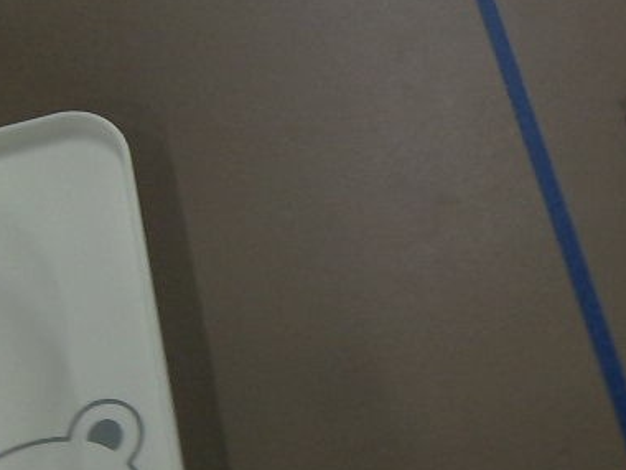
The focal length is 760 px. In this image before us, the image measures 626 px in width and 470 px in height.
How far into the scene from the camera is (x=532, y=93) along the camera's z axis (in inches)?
15.88

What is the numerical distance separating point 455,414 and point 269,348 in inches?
3.74

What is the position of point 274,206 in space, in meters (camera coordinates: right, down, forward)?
(-0.020, -0.014, 0.399)

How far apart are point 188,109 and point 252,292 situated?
0.111 meters

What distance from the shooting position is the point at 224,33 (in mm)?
438

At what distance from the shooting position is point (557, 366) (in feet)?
1.158

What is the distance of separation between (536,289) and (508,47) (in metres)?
0.139

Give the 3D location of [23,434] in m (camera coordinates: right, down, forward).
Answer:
(-0.136, 0.094, 0.371)

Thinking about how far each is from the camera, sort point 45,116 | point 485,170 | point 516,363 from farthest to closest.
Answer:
point 45,116
point 485,170
point 516,363

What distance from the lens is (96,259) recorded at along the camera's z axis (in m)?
0.398

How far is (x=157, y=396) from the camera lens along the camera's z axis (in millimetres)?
370

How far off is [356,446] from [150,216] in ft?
0.520

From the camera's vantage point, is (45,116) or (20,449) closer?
(20,449)

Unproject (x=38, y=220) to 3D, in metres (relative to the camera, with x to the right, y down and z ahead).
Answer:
(-0.142, -0.008, 0.410)

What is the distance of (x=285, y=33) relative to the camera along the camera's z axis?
434mm

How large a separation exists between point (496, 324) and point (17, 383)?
0.234 metres

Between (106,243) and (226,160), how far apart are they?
0.075 meters

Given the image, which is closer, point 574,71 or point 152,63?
point 574,71

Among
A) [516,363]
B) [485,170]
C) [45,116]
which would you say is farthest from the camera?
[45,116]

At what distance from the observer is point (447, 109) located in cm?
40.6

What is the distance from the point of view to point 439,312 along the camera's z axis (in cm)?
36.9

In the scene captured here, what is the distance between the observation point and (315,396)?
1.189 feet

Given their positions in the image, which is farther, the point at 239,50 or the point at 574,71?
the point at 239,50
